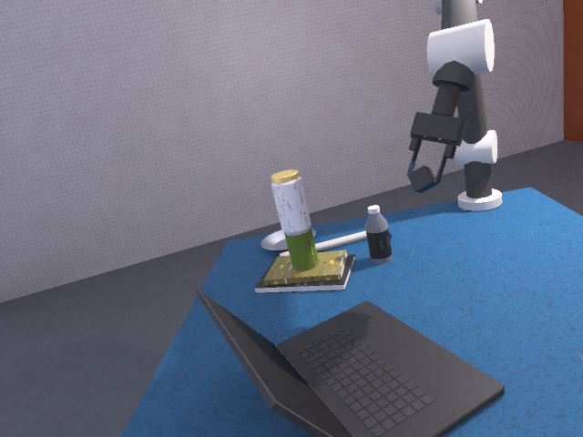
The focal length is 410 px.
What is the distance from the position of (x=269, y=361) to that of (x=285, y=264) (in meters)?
0.547

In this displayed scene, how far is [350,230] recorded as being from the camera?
4.548 feet

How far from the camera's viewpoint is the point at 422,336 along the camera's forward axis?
784 millimetres

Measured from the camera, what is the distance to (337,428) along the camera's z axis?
0.565 m

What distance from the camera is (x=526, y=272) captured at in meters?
0.930

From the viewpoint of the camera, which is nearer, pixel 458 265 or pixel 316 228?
pixel 458 265

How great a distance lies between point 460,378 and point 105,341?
7.294ft

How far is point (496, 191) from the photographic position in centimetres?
133.9

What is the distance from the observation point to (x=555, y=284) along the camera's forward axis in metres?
0.866

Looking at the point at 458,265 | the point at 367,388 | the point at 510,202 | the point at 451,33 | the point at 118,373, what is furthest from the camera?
the point at 118,373

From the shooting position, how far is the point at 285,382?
0.580 m

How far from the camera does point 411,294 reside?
3.108ft

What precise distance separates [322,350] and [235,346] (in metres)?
0.292

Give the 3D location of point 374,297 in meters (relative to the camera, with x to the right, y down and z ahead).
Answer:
(0.195, 0.184, 0.970)

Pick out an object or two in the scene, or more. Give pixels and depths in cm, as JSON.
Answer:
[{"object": "bottle", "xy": [378, 237], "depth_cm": 109.1}, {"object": "can", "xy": [302, 249], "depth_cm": 108.3}, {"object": "jar", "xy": [291, 201], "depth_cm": 103.4}, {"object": "laptop", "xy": [359, 375], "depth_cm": 72.1}]

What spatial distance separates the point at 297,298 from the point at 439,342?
376 millimetres

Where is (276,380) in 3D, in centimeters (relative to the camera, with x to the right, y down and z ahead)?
(-2.0, 21.5, 55.1)

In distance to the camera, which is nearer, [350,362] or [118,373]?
[350,362]
